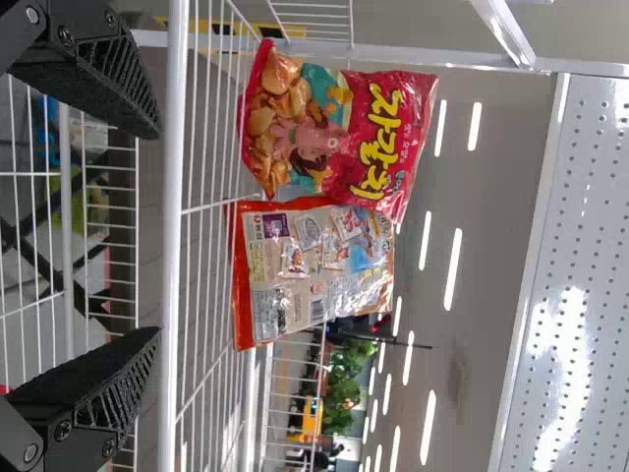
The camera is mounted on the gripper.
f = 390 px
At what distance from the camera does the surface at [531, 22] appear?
The surface at [531, 22] sits about 52.4in away.
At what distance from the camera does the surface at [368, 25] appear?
The surface at [368, 25] sits about 55.1in away.
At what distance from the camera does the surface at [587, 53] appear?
The surface at [587, 53] sits about 52.1in away.
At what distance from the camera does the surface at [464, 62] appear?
The surface at [464, 62] sits about 17.5in away.
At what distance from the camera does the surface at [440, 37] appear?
The surface at [440, 37] sits about 54.2in away.
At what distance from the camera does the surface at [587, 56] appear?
The surface at [587, 56] sits about 52.2in away.
